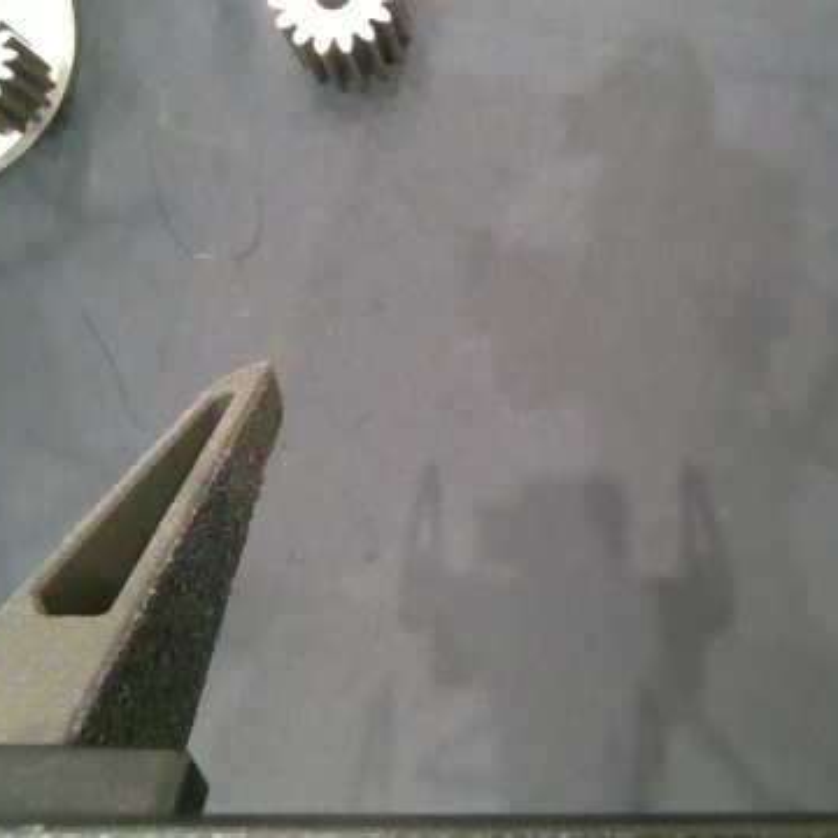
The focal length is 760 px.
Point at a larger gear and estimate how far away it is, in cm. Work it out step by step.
Location: (348, 38)
Edges: (289, 44), (406, 44)
Span in pixels = 406 - 289 = 117 px
Physical span ≈ 4.6 cm
Depth = focal length × physical span / span in pixels = 760 × 4.6 / 117 = 29.9 cm
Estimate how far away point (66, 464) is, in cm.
31.9
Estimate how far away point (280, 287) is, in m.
0.319
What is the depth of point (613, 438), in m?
0.310
